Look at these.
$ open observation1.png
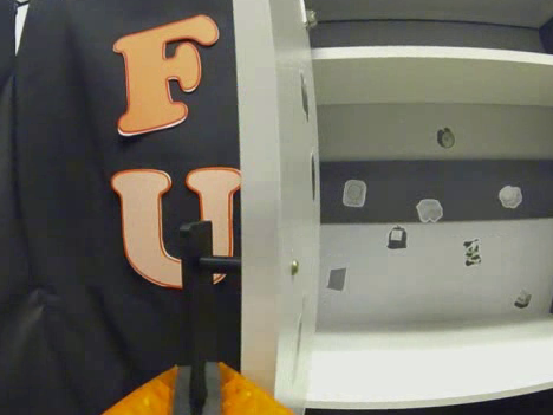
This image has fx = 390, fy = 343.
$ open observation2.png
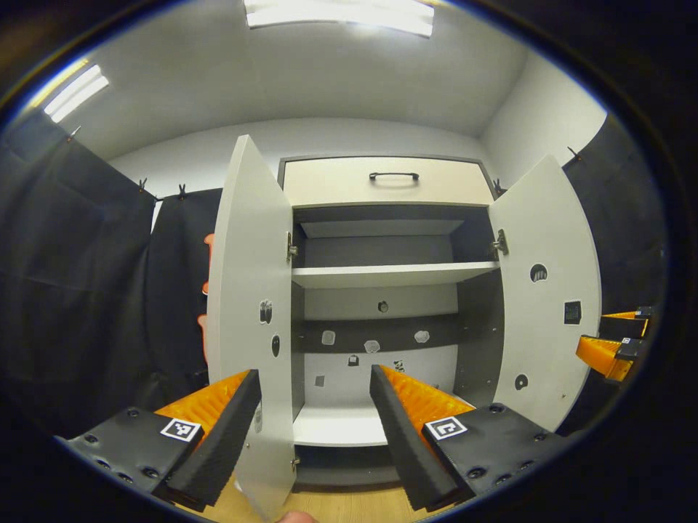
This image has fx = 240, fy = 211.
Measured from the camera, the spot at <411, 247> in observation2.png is 57 centimeters away.
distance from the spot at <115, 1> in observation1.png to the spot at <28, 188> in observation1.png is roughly 45 centimeters
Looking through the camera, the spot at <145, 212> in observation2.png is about 68 centimeters away.
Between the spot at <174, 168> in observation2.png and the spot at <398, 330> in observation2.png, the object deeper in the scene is the spot at <174, 168> in observation2.png.
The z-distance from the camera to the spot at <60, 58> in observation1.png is 58 centimeters.
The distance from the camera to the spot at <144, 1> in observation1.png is 55 centimeters.
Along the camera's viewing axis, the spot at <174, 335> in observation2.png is 57 centimeters out.
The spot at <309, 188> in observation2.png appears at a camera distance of 39 centimeters.
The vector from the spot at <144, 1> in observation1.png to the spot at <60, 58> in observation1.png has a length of 20 centimeters.
